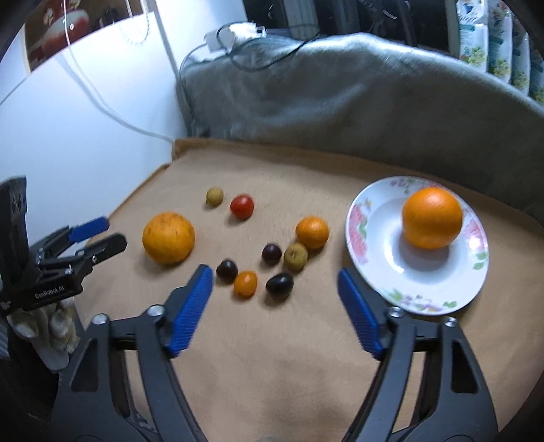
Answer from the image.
plate (x, y) = (374, 265)
the point at (245, 325) depth estimate = 18cm.
greater camera distance (the point at (231, 48), the point at (287, 267)) = The point at (231, 48).
